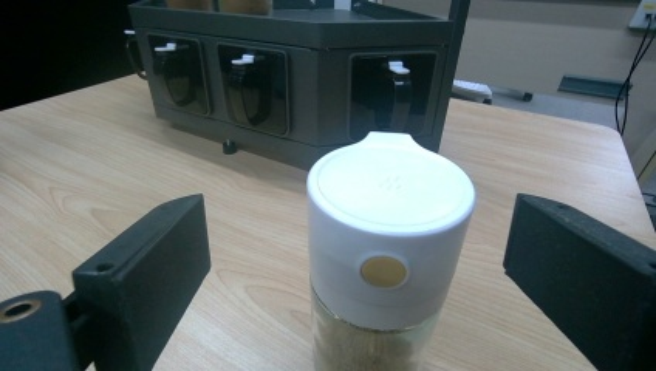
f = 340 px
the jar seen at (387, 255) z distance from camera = 4.0 inches.
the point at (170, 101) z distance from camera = 16.0 inches.
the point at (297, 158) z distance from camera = 13.7 inches.
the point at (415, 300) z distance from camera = 4.5 inches.
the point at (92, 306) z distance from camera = 2.4 inches.
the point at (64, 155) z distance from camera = 15.7 inches.
